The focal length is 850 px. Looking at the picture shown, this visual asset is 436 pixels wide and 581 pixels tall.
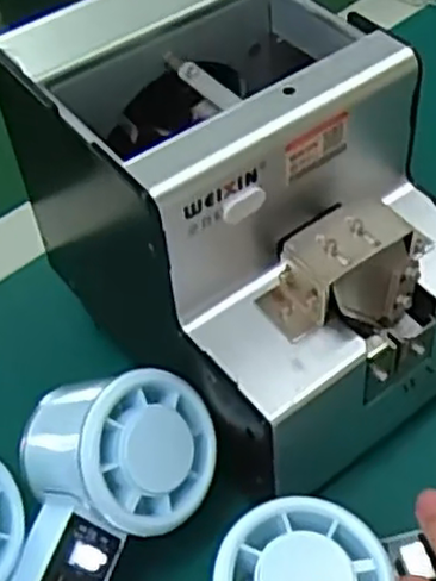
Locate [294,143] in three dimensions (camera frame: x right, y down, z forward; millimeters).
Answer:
(27, -52, 296)

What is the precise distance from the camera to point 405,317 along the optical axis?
1.062 ft

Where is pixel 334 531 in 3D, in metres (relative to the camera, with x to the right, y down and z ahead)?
(0.039, 0.080, 0.288)

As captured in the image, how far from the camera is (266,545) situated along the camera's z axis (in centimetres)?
28.4

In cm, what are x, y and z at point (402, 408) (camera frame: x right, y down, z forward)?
(8.0, 5.1, 36.8)

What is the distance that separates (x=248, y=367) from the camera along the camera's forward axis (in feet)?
1.007

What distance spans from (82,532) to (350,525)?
96mm

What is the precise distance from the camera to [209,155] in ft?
0.932

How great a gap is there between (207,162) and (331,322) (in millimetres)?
79

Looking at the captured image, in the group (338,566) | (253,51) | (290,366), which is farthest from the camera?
(253,51)

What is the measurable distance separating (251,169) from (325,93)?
0.042 meters

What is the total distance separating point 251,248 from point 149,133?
79mm

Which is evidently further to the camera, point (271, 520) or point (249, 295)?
point (249, 295)

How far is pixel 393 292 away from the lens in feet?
1.050

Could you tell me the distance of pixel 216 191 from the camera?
286mm

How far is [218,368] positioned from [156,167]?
3.05 inches

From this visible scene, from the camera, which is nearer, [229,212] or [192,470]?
[229,212]

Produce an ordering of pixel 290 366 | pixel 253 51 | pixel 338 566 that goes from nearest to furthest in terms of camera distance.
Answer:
pixel 338 566
pixel 290 366
pixel 253 51

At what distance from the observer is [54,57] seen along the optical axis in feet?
1.064

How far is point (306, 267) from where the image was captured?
0.311m

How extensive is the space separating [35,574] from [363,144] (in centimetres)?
20.8

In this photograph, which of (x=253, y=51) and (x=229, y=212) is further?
(x=253, y=51)

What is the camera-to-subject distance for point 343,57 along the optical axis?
314mm
